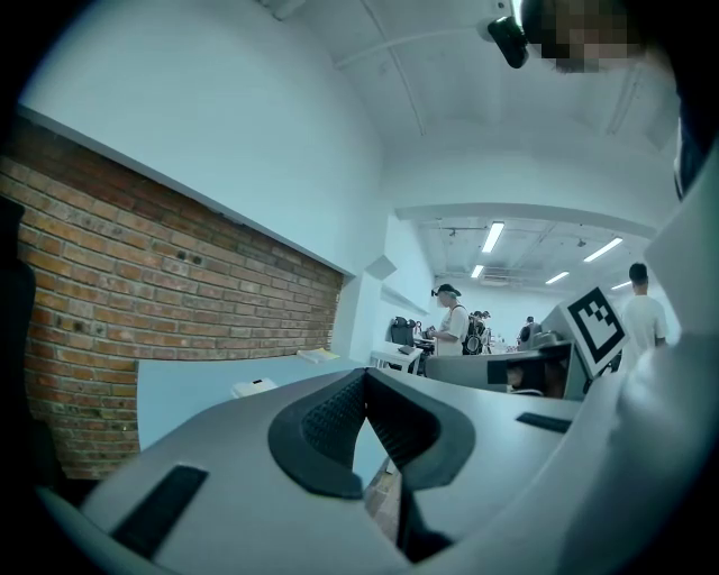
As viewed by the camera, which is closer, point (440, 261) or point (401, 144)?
point (401, 144)

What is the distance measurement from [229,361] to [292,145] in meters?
1.198

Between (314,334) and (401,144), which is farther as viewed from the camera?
(401,144)

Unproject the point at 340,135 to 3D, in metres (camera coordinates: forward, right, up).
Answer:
(1.076, -0.162, 1.183)

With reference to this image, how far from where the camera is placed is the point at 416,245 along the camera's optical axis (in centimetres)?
335.0

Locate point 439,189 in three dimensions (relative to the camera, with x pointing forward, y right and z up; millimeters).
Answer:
(1364, 723, 886)

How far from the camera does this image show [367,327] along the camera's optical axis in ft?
5.147

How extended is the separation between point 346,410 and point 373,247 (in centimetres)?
140.7

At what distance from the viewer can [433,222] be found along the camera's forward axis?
3.217 m

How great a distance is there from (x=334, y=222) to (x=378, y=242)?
0.442m

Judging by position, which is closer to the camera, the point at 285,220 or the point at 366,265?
the point at 285,220

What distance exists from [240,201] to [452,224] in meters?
3.603

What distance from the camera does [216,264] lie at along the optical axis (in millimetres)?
636

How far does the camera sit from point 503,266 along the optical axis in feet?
14.735

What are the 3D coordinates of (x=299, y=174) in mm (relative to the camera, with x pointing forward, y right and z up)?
(828, -351, 625)

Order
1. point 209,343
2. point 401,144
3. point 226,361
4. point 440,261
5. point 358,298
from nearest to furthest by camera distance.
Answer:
point 209,343, point 226,361, point 358,298, point 401,144, point 440,261

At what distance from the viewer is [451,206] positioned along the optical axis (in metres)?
1.329

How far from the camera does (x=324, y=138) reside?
936mm

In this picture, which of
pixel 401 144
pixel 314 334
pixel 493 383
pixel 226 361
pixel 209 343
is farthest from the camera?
pixel 401 144

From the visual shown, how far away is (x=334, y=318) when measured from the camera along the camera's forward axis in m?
1.445

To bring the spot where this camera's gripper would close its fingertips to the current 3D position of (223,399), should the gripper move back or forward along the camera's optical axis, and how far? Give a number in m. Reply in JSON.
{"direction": "forward", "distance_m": 0.294}

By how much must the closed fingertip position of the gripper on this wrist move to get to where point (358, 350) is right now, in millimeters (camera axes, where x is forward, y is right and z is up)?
(1338, -31, -536)

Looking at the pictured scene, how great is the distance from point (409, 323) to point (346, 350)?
1984 millimetres

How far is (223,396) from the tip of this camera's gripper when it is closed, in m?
0.650

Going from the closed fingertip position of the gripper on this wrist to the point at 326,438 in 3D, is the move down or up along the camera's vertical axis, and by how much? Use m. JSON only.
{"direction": "down", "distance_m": 0.022}

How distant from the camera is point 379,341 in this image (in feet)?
7.455

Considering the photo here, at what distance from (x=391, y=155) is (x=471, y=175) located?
983mm
